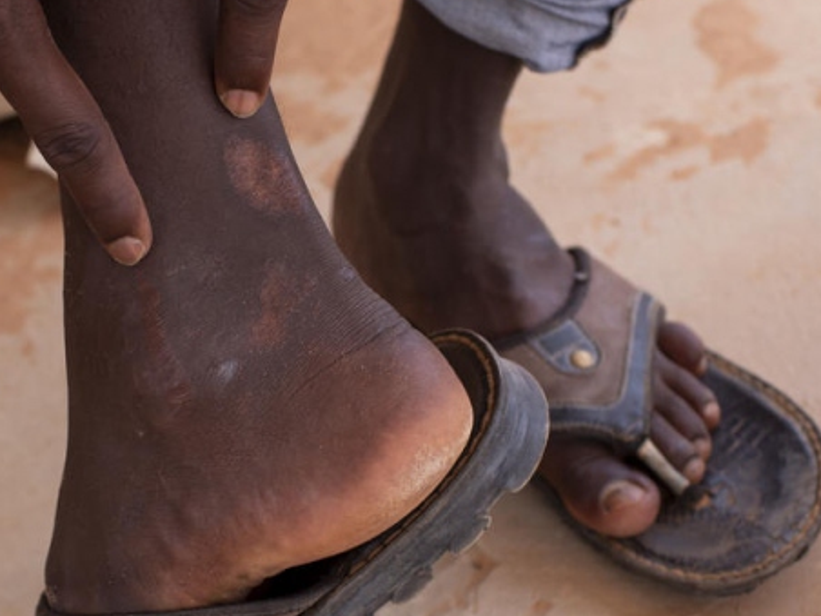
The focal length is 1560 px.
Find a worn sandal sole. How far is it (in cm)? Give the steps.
Pixel: (738, 495)
Edges: (665, 582), (803, 411)
Size in the image = √((803 - 665)² + (582 - 411)²) = 220 px
Physical size ≈ 9.5 cm
Distance = focal length × physical size / size in the image = 1560 × 9.5 / 220 = 67.4 cm
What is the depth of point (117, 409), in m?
0.556
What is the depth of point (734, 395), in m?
0.716
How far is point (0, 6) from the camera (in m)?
0.482
